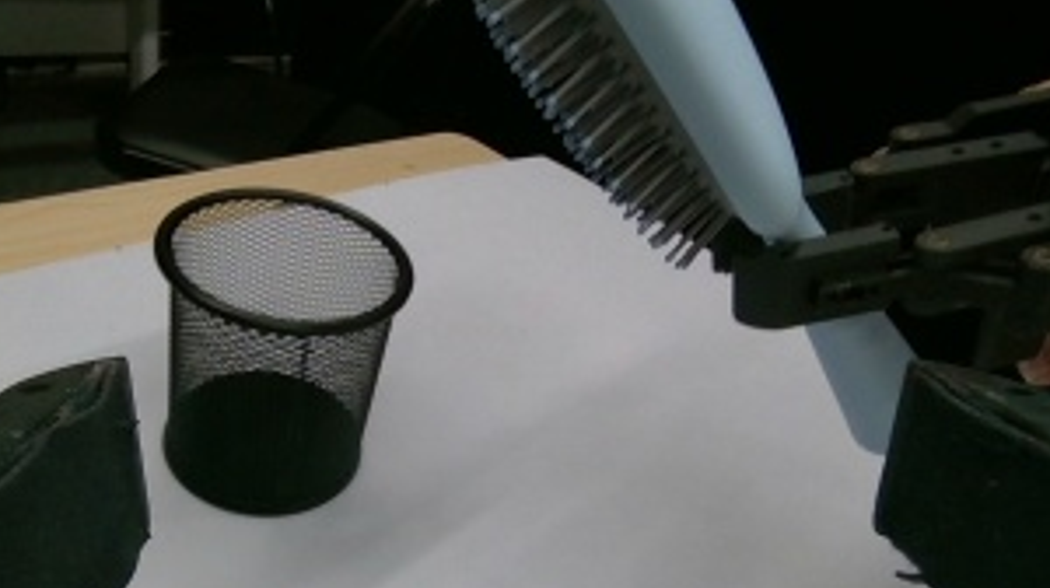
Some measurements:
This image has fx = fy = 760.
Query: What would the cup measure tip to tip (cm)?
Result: About 12.7 cm
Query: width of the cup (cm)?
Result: About 7.5 cm
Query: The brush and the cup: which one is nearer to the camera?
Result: The brush
